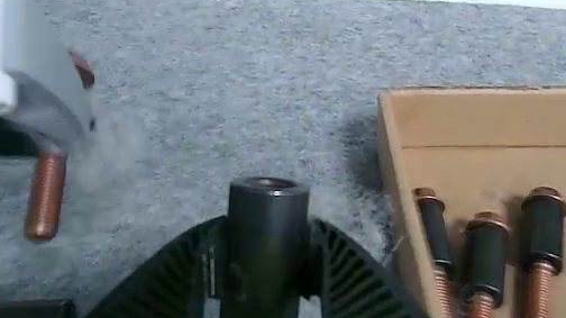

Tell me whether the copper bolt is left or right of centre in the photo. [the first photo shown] Left
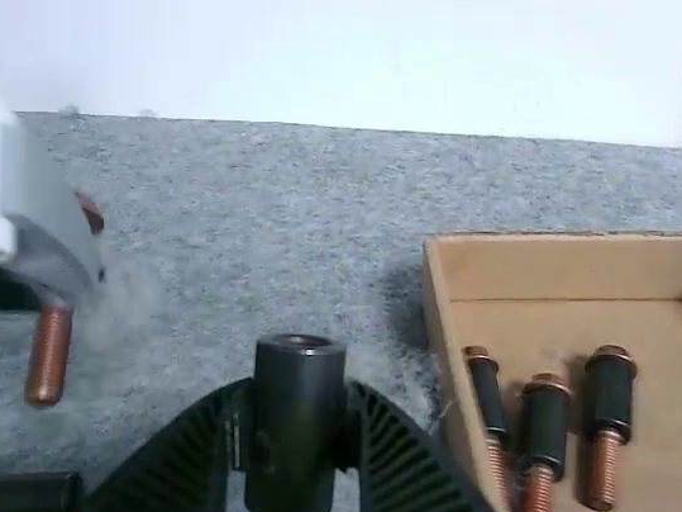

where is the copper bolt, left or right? Left
